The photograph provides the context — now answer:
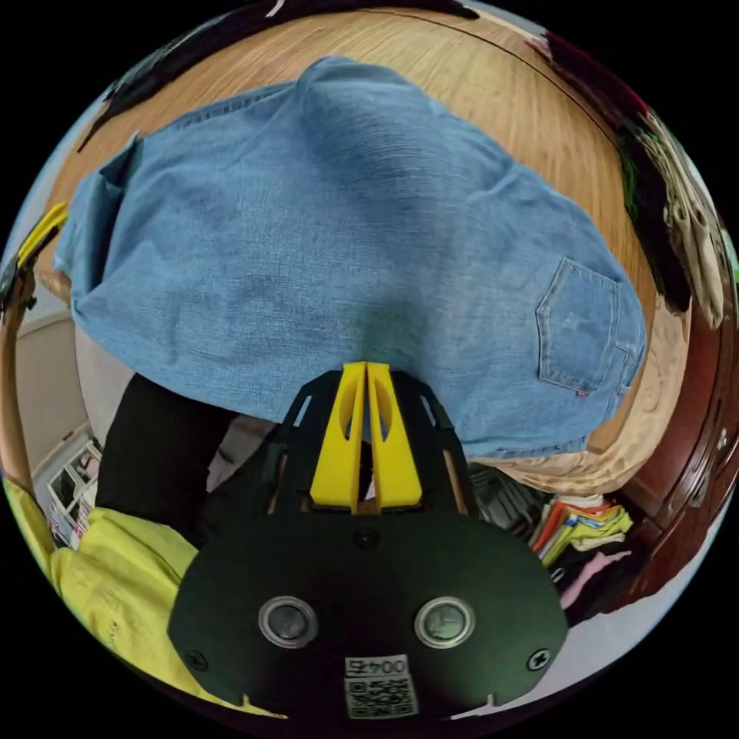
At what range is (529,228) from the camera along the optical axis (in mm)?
160

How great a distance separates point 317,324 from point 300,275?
0.156 feet

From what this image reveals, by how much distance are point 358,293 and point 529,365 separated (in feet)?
0.678

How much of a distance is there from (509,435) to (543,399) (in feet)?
0.219

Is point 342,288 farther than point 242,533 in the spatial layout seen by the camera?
Yes

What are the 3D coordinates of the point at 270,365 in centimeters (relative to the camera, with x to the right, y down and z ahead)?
(-9.4, -1.1, 19.7)

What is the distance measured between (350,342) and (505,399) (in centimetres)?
18.4

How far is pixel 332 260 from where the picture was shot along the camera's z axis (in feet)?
0.573

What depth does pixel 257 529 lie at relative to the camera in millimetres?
45

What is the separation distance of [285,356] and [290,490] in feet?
0.508

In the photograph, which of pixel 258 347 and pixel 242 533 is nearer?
pixel 242 533

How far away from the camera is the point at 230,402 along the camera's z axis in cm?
20.1

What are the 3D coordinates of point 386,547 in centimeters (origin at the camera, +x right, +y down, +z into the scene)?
(0.5, 4.2, 4.3)

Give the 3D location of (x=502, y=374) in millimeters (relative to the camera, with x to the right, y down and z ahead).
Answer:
(148, -2, 208)

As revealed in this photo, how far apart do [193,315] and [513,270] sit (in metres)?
0.337

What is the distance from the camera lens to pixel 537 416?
0.227m

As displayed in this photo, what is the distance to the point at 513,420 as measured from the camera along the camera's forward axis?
225 millimetres

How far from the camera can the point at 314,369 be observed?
0.199 m

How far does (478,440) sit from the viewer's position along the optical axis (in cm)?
23.1

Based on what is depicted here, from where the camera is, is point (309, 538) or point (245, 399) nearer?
point (309, 538)

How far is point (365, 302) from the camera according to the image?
184mm
